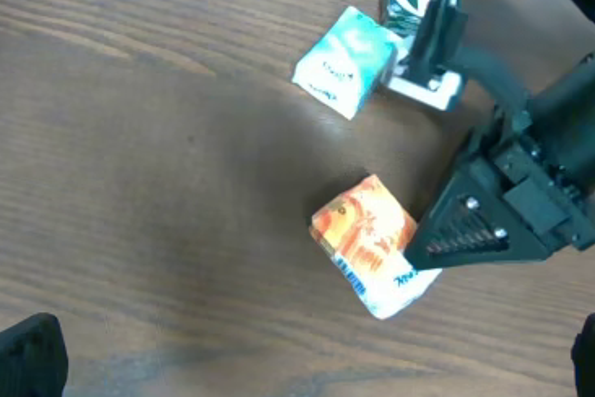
The straight-line distance between the gripper tips and the small barcode seen at (338, 262) is 227 mm.
